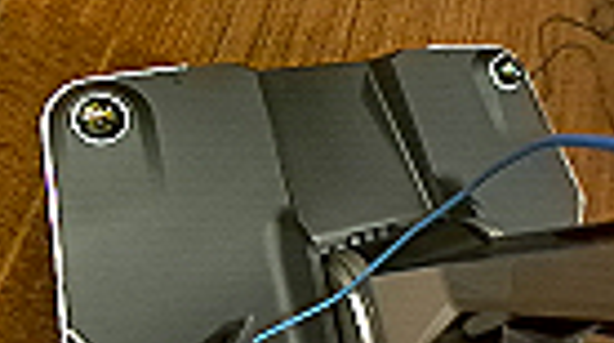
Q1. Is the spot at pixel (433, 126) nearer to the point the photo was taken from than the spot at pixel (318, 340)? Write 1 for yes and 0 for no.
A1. 0

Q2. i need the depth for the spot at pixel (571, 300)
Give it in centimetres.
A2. Depth: 19.5 cm.

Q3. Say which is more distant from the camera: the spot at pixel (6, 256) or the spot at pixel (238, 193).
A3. My answer is the spot at pixel (6, 256).

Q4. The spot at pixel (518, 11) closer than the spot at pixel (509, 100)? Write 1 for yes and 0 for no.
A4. 0

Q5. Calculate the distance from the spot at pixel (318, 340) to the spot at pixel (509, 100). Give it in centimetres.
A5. Looks like 43.3 cm.

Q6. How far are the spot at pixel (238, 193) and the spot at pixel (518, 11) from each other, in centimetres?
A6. Close to 93.9 cm.

